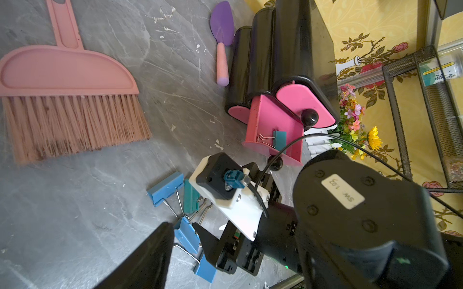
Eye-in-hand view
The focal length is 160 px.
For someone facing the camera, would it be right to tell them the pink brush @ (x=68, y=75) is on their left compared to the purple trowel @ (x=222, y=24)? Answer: no
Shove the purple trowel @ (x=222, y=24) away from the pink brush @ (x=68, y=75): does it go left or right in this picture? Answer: right
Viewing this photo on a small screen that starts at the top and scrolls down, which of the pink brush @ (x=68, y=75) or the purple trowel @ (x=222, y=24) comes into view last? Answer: the pink brush
